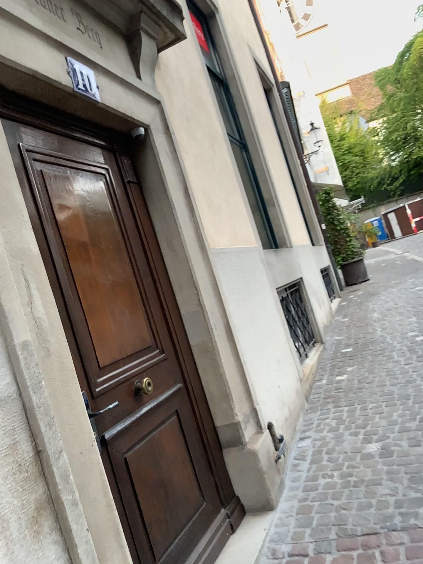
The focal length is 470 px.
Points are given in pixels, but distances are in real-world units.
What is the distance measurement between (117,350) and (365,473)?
161 cm

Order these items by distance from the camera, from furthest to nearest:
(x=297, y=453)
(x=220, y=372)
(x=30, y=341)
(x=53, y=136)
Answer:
(x=297, y=453) → (x=220, y=372) → (x=53, y=136) → (x=30, y=341)

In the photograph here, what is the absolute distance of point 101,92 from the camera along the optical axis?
2.33 m

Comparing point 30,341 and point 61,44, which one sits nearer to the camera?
point 30,341

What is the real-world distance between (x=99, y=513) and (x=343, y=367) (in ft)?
11.7

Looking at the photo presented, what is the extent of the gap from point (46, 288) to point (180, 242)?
4.17 feet

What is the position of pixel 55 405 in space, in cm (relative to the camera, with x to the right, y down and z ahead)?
(-47, 38, 142)

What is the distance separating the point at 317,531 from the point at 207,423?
0.78 m

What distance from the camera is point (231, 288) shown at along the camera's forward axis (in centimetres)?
330

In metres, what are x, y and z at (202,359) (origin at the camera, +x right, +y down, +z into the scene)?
(-0.06, 0.46, 2.73)

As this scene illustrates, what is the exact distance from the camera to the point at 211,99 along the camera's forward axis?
432 centimetres

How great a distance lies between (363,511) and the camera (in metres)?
2.37

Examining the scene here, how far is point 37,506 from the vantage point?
49.6 inches

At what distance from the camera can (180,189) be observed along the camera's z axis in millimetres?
2889

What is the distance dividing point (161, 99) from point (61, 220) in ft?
4.36

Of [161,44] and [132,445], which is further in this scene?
[161,44]

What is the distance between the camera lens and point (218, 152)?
3971mm

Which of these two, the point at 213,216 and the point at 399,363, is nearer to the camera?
the point at 213,216

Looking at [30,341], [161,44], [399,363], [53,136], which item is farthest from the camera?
[399,363]

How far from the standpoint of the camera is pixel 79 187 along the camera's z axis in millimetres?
2246

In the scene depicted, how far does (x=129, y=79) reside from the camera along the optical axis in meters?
2.69

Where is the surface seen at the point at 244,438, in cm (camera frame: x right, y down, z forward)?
(19, 92, 274)

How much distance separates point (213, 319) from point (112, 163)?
106 centimetres
